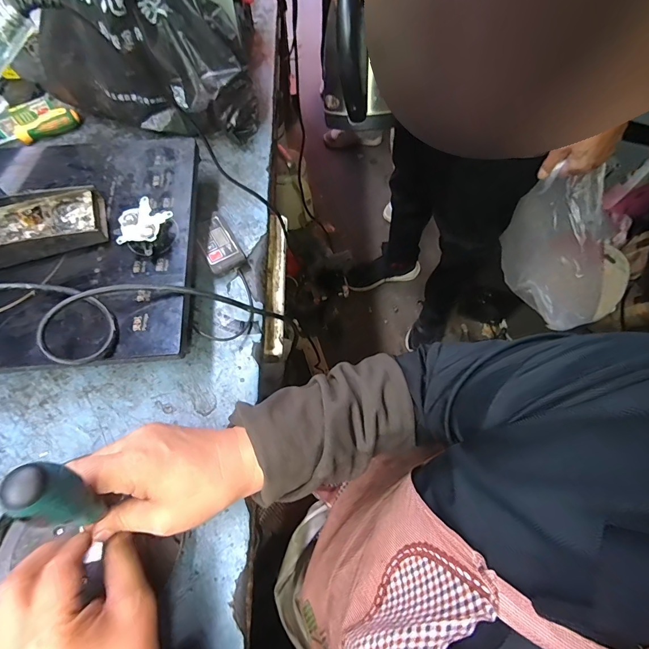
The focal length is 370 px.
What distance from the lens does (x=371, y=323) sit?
1.330m

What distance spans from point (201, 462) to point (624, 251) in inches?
57.07

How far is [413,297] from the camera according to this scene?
1.355 m

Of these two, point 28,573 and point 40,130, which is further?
point 40,130

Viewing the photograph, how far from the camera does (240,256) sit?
1.506 ft

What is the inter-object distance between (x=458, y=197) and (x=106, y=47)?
25.53 inches

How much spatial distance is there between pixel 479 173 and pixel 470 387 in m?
0.555

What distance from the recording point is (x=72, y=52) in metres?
0.478

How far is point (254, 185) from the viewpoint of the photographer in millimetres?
524

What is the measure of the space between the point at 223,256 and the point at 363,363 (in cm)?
22.1

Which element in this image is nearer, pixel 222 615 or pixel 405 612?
pixel 405 612

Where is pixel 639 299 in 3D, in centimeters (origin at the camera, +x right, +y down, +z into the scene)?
(94.4, -7.4, 109.8)

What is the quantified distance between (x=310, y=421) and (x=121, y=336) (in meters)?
0.212

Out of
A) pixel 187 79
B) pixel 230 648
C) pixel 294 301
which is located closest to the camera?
pixel 230 648

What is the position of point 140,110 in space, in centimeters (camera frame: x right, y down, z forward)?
(-26.3, -30.7, 52.4)

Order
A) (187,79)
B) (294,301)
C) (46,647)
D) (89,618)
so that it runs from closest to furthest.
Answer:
(46,647), (89,618), (187,79), (294,301)

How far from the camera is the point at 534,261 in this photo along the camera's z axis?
76.8 cm

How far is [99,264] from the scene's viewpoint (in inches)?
16.00

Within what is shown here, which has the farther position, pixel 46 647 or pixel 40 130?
pixel 40 130

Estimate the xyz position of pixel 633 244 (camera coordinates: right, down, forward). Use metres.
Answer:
(0.975, -0.252, 1.155)

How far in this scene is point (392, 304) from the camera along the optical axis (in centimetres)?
135.1

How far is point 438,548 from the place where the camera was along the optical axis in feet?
0.811

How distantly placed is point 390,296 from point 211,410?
104.0 centimetres
